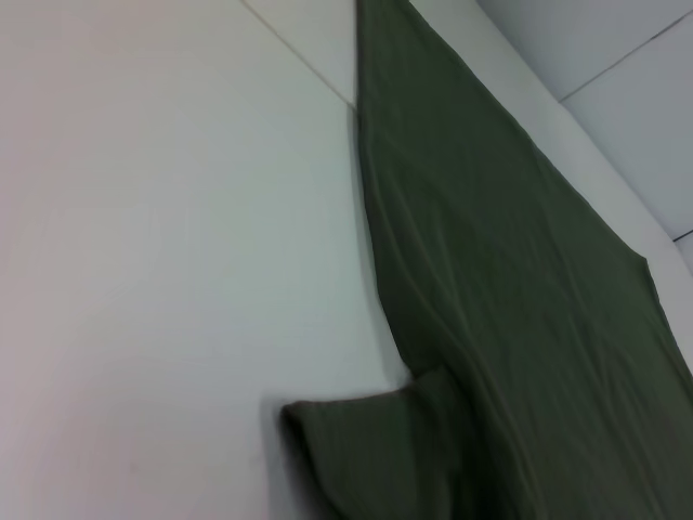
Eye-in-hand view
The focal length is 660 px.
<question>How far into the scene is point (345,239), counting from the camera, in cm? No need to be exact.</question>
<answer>30 centimetres</answer>
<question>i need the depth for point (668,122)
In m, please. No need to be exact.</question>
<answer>1.04 metres</answer>
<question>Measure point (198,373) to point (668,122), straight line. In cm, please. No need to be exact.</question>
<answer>104 centimetres</answer>
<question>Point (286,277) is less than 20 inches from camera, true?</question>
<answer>yes</answer>
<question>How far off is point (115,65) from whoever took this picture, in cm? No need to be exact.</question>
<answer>24 centimetres</answer>
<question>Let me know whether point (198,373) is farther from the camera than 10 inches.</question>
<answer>no</answer>
